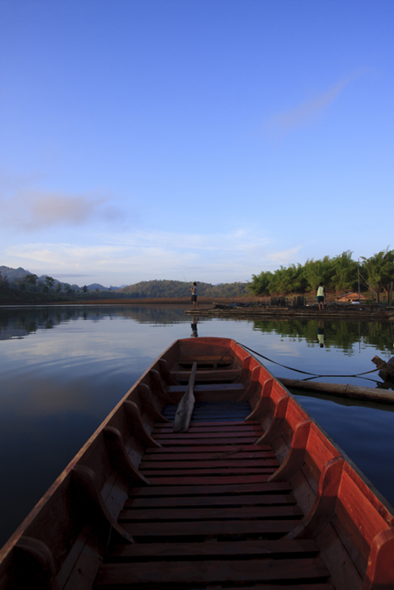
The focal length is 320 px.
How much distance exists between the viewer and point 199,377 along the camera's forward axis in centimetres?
597

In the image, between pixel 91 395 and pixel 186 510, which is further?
pixel 91 395

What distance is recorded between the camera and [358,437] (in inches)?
175

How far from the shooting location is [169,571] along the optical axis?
70.7 inches

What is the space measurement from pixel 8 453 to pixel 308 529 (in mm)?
3655

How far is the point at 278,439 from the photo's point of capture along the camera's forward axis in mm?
3289

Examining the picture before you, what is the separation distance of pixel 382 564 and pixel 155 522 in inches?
55.3

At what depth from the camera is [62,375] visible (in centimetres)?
778

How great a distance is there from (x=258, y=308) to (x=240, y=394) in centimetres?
2650

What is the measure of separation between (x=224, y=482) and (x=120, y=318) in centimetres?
2826

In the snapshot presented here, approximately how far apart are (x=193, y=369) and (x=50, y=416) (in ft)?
8.46

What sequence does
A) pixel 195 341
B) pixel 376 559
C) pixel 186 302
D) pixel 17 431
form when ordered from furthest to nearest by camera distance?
1. pixel 186 302
2. pixel 195 341
3. pixel 17 431
4. pixel 376 559

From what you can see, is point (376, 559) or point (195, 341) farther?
point (195, 341)

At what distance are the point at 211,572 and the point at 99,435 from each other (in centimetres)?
118

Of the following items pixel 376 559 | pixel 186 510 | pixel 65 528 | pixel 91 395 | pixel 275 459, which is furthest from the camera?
pixel 91 395

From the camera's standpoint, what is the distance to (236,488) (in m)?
2.59

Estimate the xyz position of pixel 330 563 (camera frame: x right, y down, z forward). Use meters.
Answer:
(0.76, 1.53, 1.82)

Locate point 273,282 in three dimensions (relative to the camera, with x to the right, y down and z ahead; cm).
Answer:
(1363, -217, 5691)

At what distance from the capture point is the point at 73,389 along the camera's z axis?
6.61 metres

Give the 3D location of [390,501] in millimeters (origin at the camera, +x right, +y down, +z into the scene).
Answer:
(1801, 1923, 2988)

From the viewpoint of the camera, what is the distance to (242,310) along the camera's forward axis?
29.3 meters

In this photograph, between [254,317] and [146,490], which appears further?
[254,317]

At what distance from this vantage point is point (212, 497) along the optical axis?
8.17 feet
